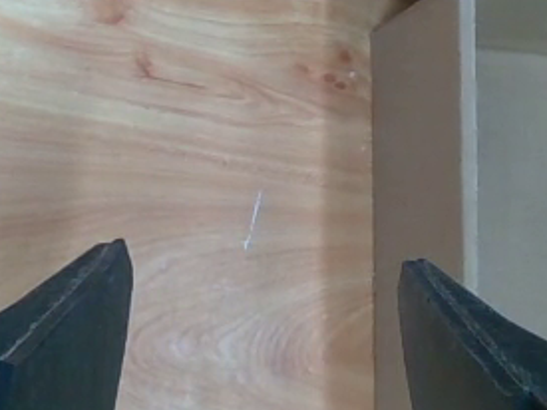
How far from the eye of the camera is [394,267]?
0.283 metres

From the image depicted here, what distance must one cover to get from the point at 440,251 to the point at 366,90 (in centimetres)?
7.5

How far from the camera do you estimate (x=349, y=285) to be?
0.292m

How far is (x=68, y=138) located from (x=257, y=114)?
0.068 meters

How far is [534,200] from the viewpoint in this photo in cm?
32.8

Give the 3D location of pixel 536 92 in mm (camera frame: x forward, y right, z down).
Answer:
(331, 112, -48)

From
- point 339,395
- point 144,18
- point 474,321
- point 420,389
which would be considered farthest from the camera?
point 339,395

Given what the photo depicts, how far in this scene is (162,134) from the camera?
26.7 cm

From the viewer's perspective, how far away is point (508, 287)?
0.321 metres

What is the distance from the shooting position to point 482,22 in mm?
291

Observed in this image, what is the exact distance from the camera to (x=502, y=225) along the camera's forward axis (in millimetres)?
321

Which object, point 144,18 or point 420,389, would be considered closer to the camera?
point 420,389

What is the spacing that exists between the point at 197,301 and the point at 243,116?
67 mm

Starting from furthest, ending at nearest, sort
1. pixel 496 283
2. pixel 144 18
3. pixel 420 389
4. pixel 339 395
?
pixel 496 283 > pixel 339 395 > pixel 144 18 > pixel 420 389

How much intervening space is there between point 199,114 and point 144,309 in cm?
7.0

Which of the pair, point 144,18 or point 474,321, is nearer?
point 474,321

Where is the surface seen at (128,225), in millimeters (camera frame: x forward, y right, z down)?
(261, -49, 7)

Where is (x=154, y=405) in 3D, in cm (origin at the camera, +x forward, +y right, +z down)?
(26.2, -4.0, 6.7)

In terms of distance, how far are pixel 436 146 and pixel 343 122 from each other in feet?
0.151

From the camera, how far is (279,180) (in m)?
0.283

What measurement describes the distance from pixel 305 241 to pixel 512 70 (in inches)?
4.74

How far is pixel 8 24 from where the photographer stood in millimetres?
248
